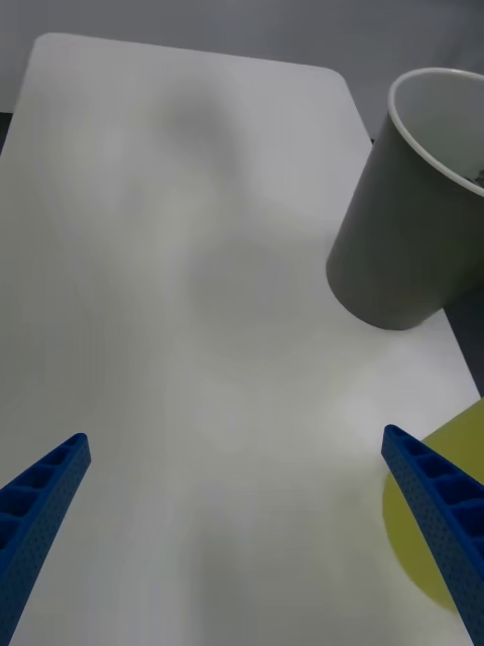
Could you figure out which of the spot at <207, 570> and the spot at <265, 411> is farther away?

The spot at <265, 411>.

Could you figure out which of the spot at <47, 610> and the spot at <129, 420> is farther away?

The spot at <129, 420>.

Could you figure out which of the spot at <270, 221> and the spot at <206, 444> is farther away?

The spot at <270, 221>.

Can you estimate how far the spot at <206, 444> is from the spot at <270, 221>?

Roughly 336 millimeters in a straight line.

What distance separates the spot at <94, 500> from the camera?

Approximately 349 millimeters.

